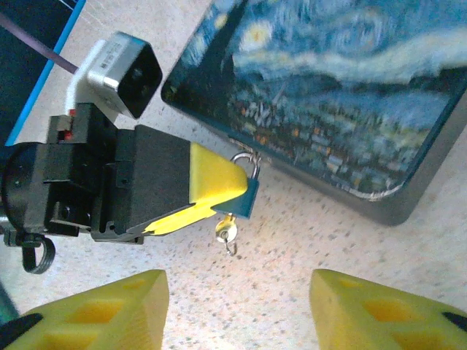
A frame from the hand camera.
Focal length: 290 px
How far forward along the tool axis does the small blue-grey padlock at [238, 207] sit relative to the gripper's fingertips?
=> 8.2 centimeters.
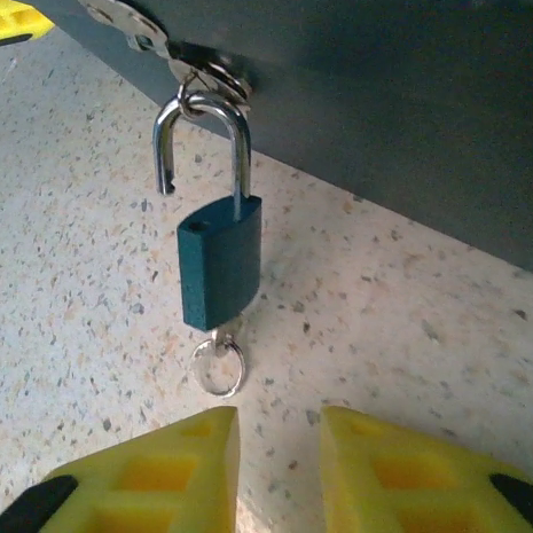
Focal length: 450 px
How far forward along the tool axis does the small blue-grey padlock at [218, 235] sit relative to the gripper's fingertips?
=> 1.6 centimeters.
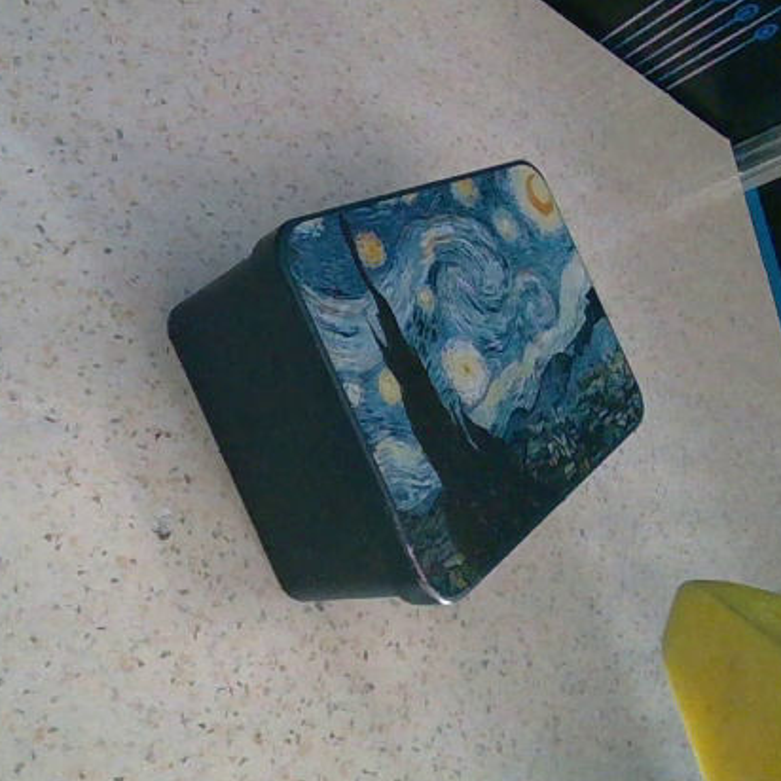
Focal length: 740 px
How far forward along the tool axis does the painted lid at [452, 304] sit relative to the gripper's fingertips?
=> 17.7 centimeters.
